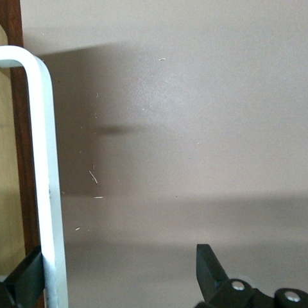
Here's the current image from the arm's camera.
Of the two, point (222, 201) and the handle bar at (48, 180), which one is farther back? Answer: That's point (222, 201).
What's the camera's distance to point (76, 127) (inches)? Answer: About 11.1 in.
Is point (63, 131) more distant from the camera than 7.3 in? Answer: Yes
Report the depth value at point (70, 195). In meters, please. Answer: Around 0.287 m.
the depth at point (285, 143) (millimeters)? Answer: Approximately 251 mm.
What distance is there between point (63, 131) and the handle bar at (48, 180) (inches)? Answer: Roughly 6.7 in.
